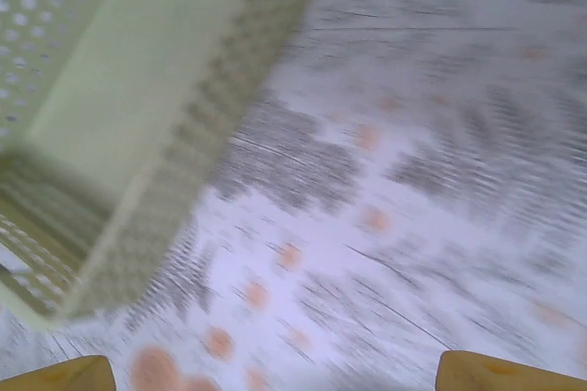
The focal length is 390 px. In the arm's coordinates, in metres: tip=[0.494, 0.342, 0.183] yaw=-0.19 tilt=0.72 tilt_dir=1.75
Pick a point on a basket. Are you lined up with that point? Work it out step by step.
Basket: at (101, 98)
Where the gripper would land if lowered straight down: (351, 333)
Gap right in the image ≈ -0.200 m
Gap up in the image ≈ 0.197 m
Image right, in the arm's axes = (cos(yaw), sin(yaw)) = (cos(-0.19), sin(-0.19)) = (0.982, -0.189)
Image up, in the arm's axes = (-sin(yaw), cos(yaw)) = (0.189, 0.982)
Move = gap right × image right + gap up × image up = -0.200 × (0.982, -0.189) + 0.197 × (0.189, 0.982) = (-0.159, 0.231) m
New position = tip + move = (0.494, 0.342) + (-0.159, 0.231) = (0.335, 0.573) m
Distance to move = √((-0.159)² + 0.231²) = 0.280 m
Lined up (within 0.02 m)? 0.280 ≥ 0.02, so no
